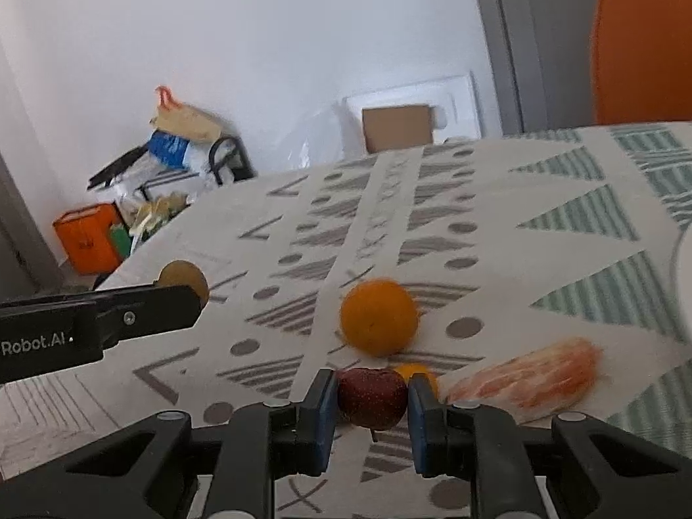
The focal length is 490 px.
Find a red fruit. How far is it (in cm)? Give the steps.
Position in the image: (370, 395)
Edges: (372, 369), (372, 429)
Span in pixels = 429 - 369 = 60 px
True span ~ 1.6 cm
Distance from the camera = focal length * true span / span in pixels = 490 * 1.6 / 60 = 13.1 cm
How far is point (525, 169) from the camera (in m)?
0.372
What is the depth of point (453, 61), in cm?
152.4
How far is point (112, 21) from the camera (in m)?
1.670
